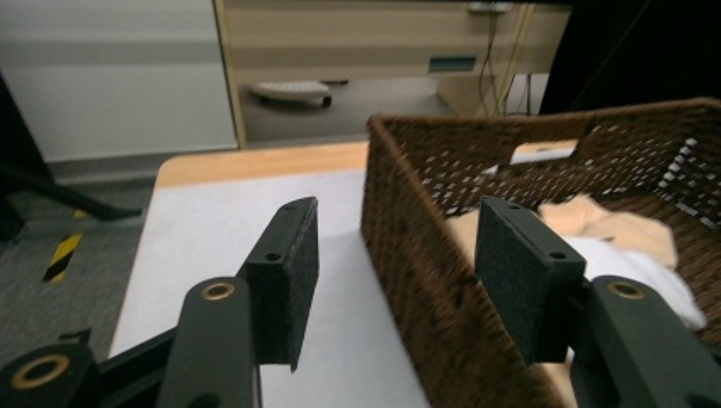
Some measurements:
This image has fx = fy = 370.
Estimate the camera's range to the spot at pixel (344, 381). 25.2 centimeters.
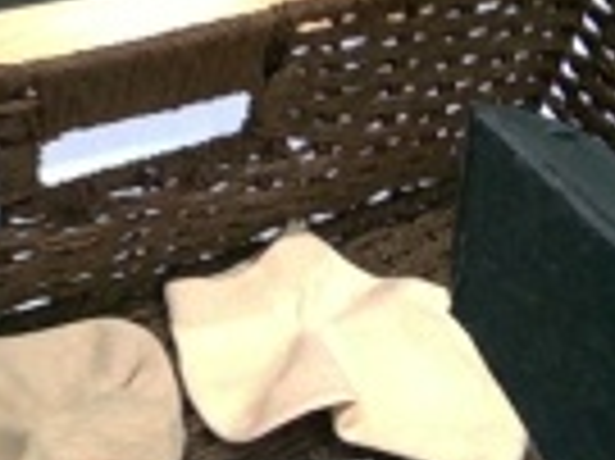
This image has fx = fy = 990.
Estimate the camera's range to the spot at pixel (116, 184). 31.2 centimeters.
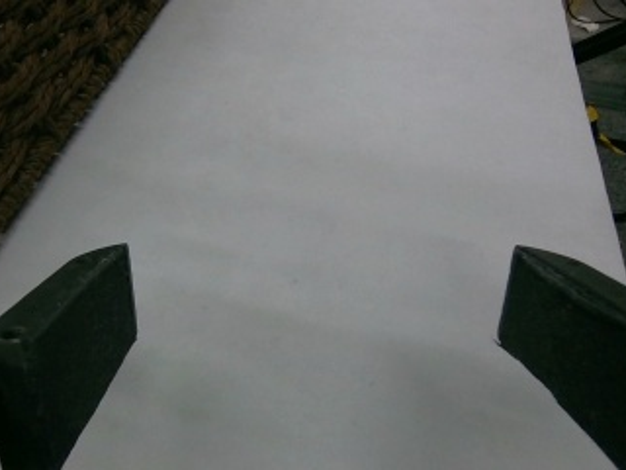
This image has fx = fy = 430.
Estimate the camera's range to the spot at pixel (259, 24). 19.9 centimeters.
